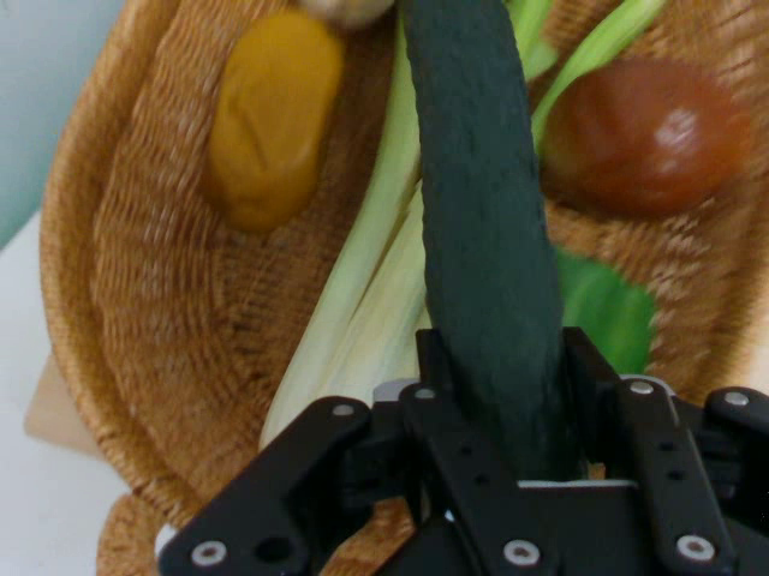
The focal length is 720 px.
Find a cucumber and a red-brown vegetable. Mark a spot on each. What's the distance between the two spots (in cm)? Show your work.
Cucumber: at (482, 241), depth: about 17.7 cm
Red-brown vegetable: at (649, 137), depth: about 28.1 cm
Gap across the image: about 9.1 cm
Depth gap = 28.1 - 17.7 = 10.4 cm
Total distance = sqrt(gap across the image^2 + depth gap^2) = sqrt(9.1^2 + 10.4^2) = 13.8 cm
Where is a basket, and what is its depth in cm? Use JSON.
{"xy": [155, 312], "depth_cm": 31.7}
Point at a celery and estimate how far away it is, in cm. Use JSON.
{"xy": [361, 299], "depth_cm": 29.8}
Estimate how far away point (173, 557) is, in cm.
10.2
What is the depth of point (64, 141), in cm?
27.9
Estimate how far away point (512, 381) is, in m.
0.167
